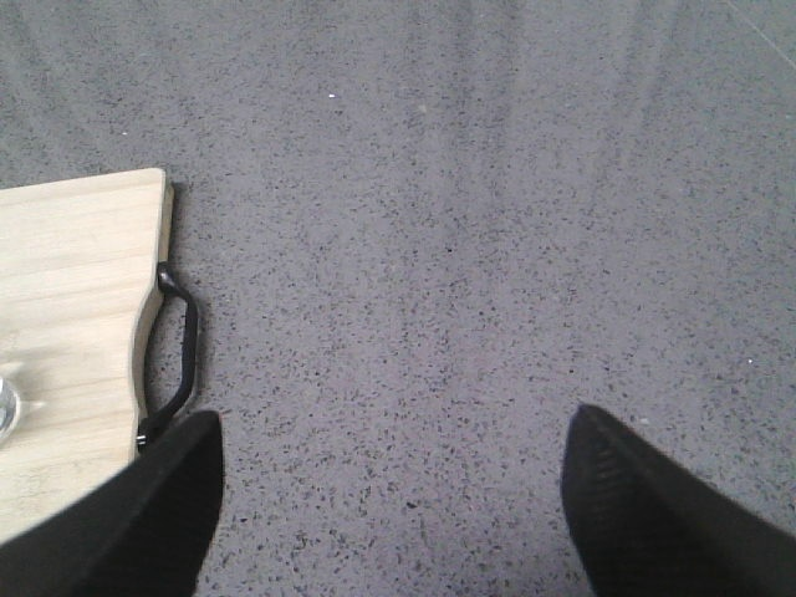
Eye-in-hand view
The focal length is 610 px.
forward gripper travel left to the pale wooden board seen at 83,241:
24.1 cm.
lateral move to align with the pale wooden board seen at 83,241:
Left: 18.0 cm.
the black strap handle seen at 153,425 distance (gripper tips):
20.2 cm.
